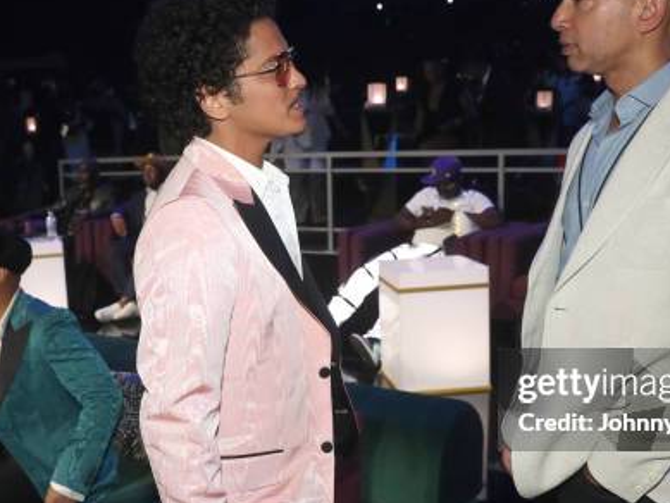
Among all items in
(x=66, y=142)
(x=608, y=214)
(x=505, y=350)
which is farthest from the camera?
(x=66, y=142)

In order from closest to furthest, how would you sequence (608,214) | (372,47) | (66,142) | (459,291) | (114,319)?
(608,214) < (459,291) < (114,319) < (66,142) < (372,47)

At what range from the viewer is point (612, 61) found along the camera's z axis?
5.69ft

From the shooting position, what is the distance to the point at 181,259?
1412 mm

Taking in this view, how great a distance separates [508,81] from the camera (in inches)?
400

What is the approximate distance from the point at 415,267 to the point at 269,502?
2792mm

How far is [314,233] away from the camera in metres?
11.2

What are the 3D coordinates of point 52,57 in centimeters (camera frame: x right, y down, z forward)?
(-679, -468, 1912)

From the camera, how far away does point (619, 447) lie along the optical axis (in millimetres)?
1586

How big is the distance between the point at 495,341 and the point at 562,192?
14.8ft

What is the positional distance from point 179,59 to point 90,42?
50.6ft

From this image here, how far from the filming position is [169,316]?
4.62 feet

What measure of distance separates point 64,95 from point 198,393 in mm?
16351

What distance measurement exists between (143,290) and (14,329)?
66.8 inches

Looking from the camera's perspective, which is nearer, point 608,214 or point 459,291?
point 608,214

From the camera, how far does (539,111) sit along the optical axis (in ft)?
32.4

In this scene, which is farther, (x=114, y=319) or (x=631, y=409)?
(x=114, y=319)

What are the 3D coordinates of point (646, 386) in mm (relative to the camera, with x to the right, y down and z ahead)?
(676, 294, 1584)

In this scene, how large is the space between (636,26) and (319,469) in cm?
122

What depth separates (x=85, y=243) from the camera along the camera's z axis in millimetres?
8542

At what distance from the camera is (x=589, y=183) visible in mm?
1806

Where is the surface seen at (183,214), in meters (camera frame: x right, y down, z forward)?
(-0.28, -0.07, 1.46)

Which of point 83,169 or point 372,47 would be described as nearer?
point 83,169
